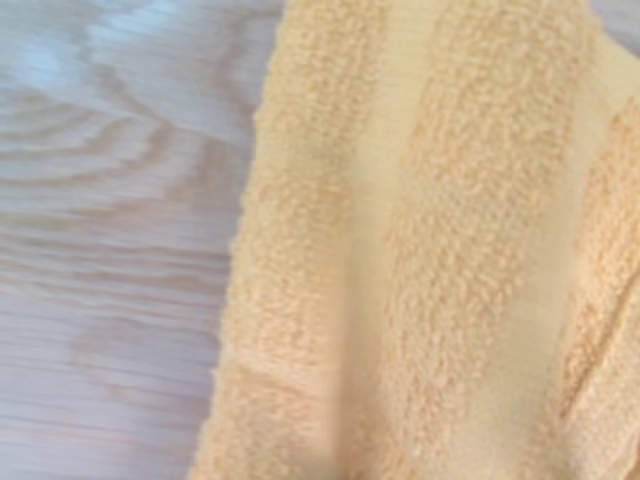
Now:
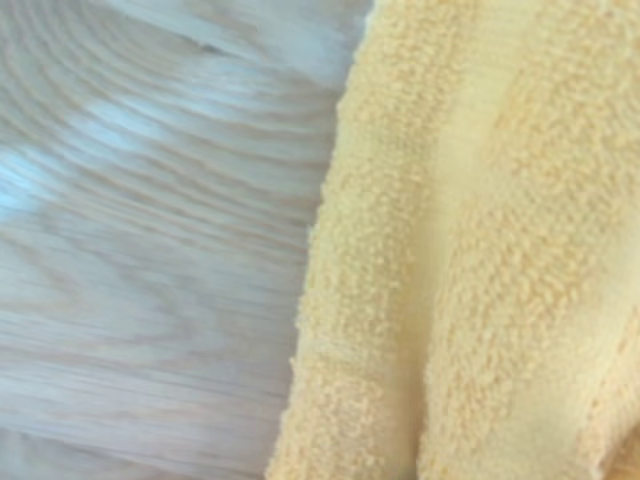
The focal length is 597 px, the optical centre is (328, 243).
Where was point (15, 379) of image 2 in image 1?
out of view
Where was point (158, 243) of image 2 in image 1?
out of view
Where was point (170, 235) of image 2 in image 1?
out of view
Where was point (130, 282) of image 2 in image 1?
out of view
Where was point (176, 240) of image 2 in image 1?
out of view
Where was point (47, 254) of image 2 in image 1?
out of view
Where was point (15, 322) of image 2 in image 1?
out of view
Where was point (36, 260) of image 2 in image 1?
out of view
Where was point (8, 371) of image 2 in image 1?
out of view
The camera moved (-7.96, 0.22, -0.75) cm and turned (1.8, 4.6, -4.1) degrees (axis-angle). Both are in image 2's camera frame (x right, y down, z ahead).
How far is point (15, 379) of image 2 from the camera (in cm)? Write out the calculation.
Match in image 1: out of view, so can't triangulate
Estimated depth ≈ 15.3 cm
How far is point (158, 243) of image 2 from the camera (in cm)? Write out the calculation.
Match in image 1: out of view, so can't triangulate
Estimated depth ≈ 15.5 cm
